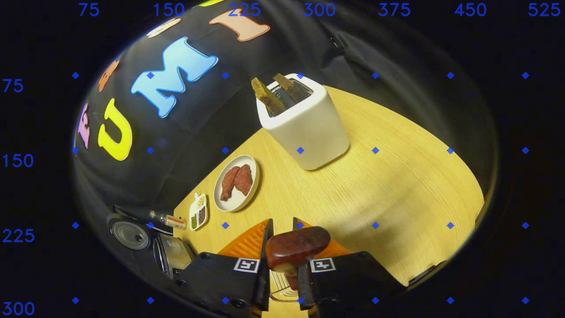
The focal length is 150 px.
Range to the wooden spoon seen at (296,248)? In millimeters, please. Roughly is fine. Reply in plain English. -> Maybe 68 mm.
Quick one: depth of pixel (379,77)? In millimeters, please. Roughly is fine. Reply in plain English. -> 402 mm.
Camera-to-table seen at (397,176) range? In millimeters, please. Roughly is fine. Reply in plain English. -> The camera is 194 mm from the table seen at (397,176).
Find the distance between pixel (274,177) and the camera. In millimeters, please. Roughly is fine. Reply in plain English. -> Roughly 360 mm from the viewpoint.
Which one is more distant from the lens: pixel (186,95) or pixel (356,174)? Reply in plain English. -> I think pixel (186,95).
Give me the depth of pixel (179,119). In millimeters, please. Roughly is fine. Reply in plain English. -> Approximately 451 mm.
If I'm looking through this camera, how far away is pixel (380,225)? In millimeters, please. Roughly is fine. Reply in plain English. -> Around 170 mm.
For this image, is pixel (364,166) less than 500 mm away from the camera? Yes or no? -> Yes.
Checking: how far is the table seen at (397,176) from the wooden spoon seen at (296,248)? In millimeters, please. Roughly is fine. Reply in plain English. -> They're about 236 mm apart.
